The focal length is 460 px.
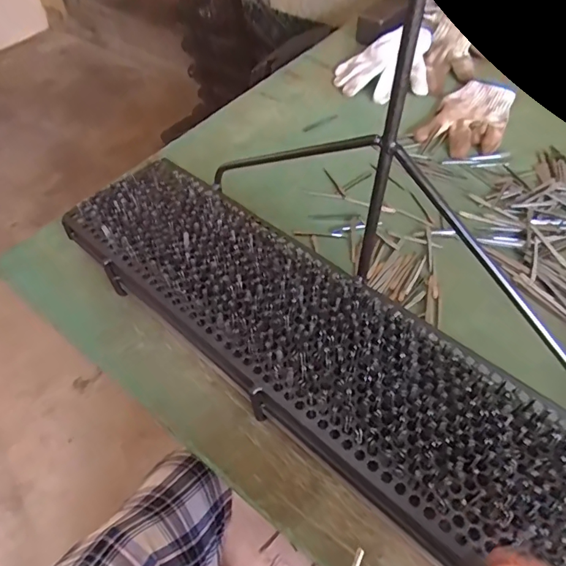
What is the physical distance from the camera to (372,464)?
33.7cm

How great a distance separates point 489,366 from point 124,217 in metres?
0.383

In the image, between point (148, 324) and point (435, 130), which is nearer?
point (148, 324)

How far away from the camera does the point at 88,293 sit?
20.83 inches

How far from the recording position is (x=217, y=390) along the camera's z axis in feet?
1.494

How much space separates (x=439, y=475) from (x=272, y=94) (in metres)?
0.669

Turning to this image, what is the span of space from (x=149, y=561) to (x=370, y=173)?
20.89 inches

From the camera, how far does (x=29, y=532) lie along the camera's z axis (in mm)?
952

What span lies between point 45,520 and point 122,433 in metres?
0.221

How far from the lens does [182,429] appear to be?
43.1 centimetres

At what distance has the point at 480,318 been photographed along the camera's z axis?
494mm

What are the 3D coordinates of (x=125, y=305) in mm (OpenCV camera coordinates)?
(-177, 26, 516)

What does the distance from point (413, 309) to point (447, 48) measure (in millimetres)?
563

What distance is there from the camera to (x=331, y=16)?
1248 mm

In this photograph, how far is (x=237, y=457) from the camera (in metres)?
0.409

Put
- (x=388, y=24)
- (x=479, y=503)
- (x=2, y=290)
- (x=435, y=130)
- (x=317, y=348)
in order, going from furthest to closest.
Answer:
(x=2, y=290) > (x=388, y=24) > (x=435, y=130) > (x=317, y=348) > (x=479, y=503)

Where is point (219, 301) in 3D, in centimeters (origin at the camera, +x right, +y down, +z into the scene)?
(-5.7, 1.6, 41.5)

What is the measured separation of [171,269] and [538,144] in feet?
1.856

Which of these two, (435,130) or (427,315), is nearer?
(427,315)

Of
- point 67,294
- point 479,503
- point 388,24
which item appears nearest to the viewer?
point 479,503

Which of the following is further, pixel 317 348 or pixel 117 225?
pixel 117 225

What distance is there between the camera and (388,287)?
0.516m

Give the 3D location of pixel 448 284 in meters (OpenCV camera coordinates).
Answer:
(0.188, 0.002, 0.520)
